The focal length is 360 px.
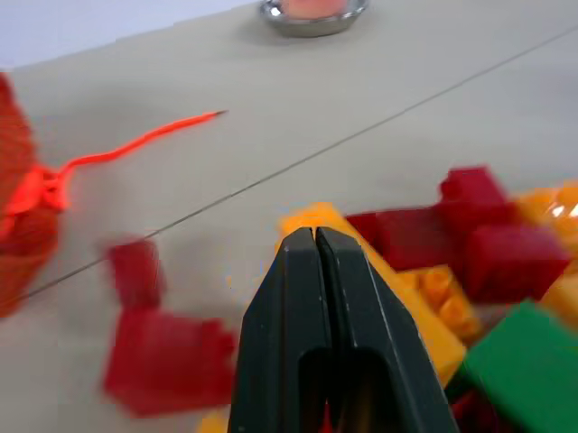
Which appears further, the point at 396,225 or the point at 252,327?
the point at 396,225

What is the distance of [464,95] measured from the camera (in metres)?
0.29

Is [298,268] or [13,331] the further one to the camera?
[13,331]

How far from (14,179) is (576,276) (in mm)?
256

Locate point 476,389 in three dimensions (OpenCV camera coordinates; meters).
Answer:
(0.059, 0.054, 0.110)

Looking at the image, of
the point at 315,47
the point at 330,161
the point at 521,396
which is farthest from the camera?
the point at 315,47

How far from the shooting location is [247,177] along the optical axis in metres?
0.24

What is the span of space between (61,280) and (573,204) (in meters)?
0.27

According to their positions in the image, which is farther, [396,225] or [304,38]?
[304,38]

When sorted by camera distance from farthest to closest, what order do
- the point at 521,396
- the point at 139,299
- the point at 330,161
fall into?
the point at 330,161, the point at 139,299, the point at 521,396

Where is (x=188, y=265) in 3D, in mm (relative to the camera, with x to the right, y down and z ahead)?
(-52, 25, 184)

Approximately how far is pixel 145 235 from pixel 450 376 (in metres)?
0.17

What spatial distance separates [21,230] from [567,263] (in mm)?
249

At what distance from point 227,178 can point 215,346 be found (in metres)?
0.13

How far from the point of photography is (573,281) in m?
0.14

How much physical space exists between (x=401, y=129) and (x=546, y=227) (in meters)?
0.14

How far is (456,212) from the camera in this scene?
0.550 feet

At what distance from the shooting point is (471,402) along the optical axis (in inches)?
4.38

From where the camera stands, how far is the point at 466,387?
11.4 centimetres

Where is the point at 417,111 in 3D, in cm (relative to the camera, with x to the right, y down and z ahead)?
(10.3, -8.5, 28.3)

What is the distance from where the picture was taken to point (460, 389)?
11.6 cm

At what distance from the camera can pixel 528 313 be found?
0.12 metres

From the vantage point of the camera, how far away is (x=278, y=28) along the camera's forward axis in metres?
0.45
